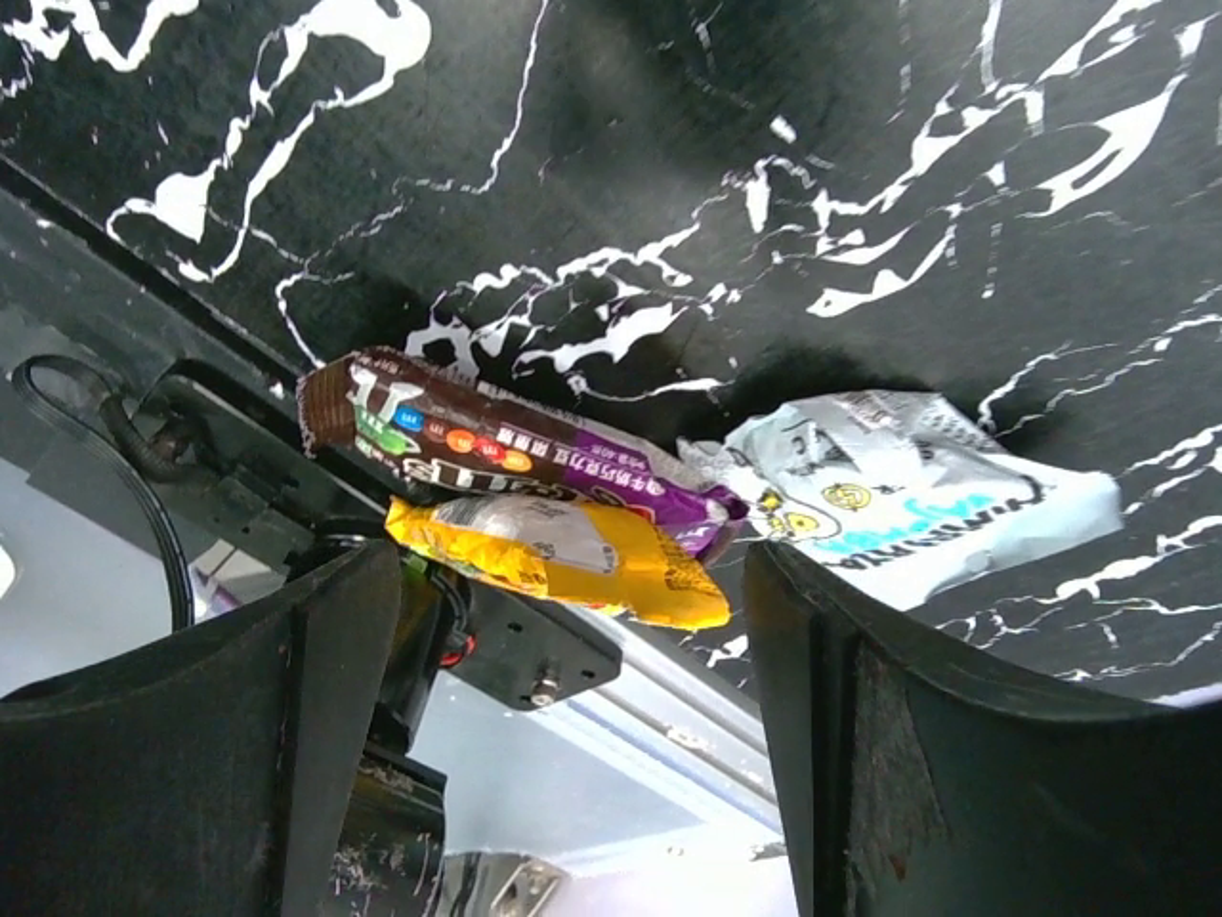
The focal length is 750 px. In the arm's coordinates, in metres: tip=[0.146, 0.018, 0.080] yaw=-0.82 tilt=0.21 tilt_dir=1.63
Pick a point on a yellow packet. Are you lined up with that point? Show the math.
Yellow packet: at (545, 549)
Where the gripper would land: (620, 346)
Offset right in the picture ≈ -0.009 m
Offset up in the picture ≈ -0.017 m
Picture right, in the arm's axes = (cos(yaw), sin(yaw)) = (cos(-0.82), sin(-0.82)) = (0.682, -0.731)
Picture up, in the arm's axes = (-sin(yaw), cos(yaw)) = (0.731, 0.682)
Move = offset right × picture right + offset up × picture up = -0.009 × (0.682, -0.731) + (-0.017) × (0.731, 0.682) = (-0.019, -0.005) m
Goal = tip + move = (0.146, 0.018) + (-0.019, -0.005) = (0.127, 0.013) m
Distance to move = √((-0.019)² + (-0.005)²) = 0.01965 m
Lined up (within 0.02 m)? 0.01965 < 0.02, so yes
